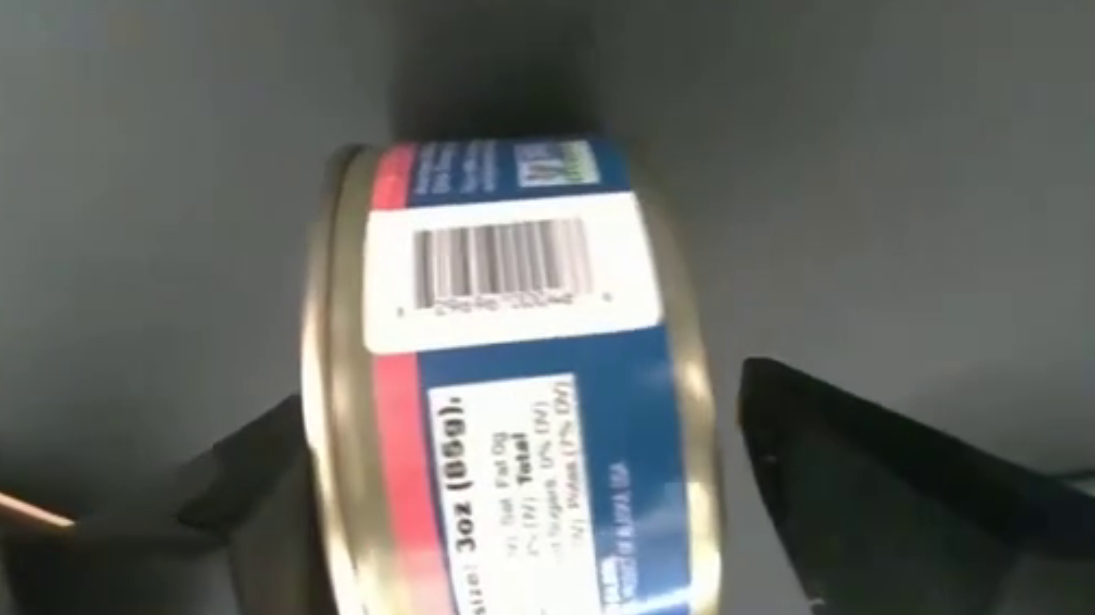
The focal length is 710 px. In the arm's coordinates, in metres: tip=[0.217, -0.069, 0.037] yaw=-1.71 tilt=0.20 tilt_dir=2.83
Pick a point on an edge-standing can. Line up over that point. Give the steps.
Edge-standing can: pixel (502, 396)
Where the gripper would land: (562, 389)
Gap right in the picture ≈ -0.009 m
Gap up in the picture ≈ 0.020 m
Picture right, in the arm's axes = (cos(yaw), sin(yaw)) = (cos(-1.71), sin(-1.71)) = (-0.139, -0.990)
Picture up, in the arm's axes = (-sin(yaw), cos(yaw)) = (0.990, -0.139)
Move = gap right · picture right + gap up · picture up = -0.009 · (-0.139, -0.990) + 0.020 · (0.990, -0.139) = (0.021, 0.006) m
New position = tip + move = (0.217, -0.069) + (0.021, 0.006) = (0.238, -0.063) m
Distance to move = √(0.021² + 0.006²) = 0.022 m
Lined up already (within 0.02 m)? 0.022 ≥ 0.02, so no
